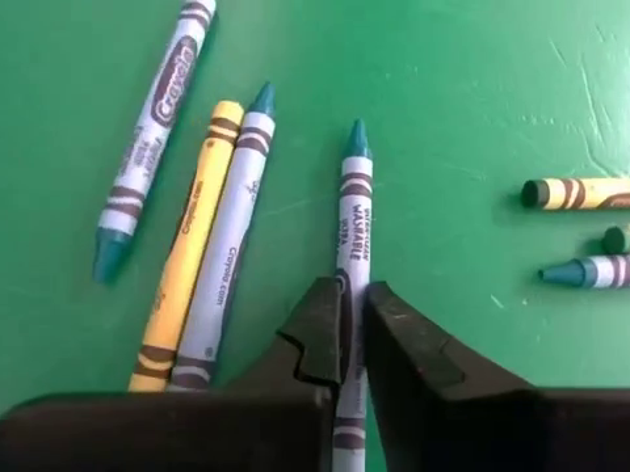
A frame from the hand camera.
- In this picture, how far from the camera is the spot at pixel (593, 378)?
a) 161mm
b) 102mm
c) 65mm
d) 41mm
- b
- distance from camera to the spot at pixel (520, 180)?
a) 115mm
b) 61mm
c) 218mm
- a
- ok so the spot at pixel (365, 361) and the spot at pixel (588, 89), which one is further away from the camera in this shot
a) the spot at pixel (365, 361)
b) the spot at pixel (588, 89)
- b
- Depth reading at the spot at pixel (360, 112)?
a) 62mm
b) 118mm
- b
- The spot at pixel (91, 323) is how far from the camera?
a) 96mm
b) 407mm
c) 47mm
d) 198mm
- a
